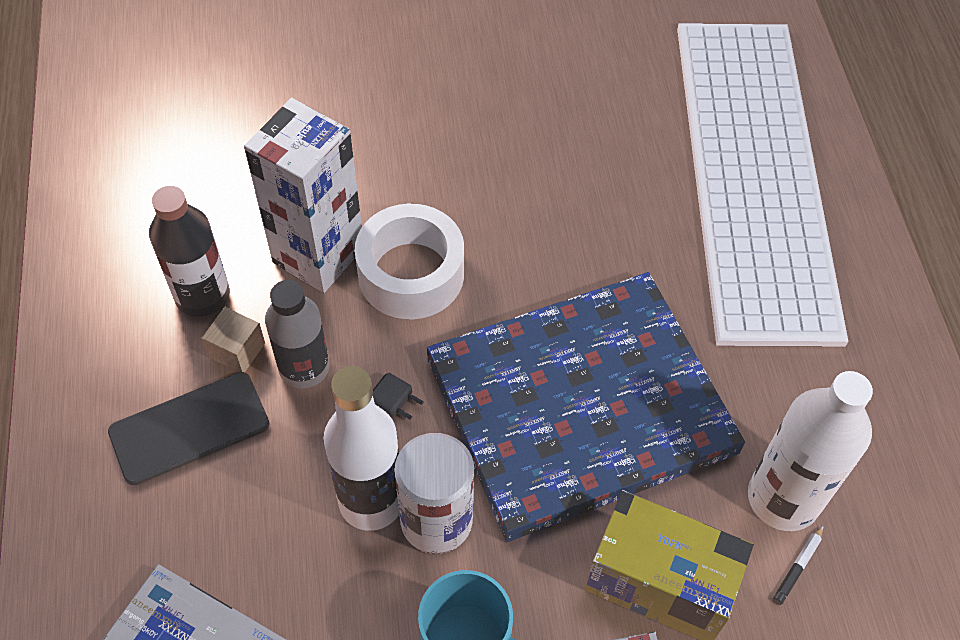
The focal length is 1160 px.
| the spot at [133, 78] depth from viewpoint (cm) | 133.2 |
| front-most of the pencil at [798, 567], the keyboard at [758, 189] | pencil |
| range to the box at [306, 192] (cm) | 104.2 |
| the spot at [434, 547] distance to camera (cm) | 102.8 |
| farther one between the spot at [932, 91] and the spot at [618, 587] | spot at [932, 91] |
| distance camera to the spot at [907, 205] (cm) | 206.2 |
